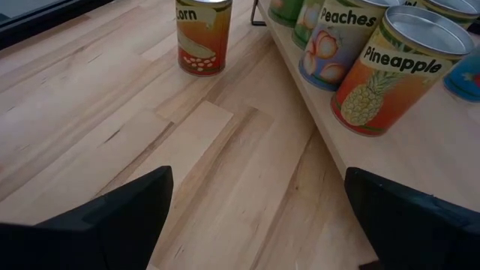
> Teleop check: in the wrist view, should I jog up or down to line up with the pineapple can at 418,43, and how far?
up: 60 millimetres
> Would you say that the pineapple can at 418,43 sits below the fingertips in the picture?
no
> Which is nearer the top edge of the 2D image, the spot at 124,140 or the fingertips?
the spot at 124,140
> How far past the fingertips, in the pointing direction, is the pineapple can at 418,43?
89 millimetres
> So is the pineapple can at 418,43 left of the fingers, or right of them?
right
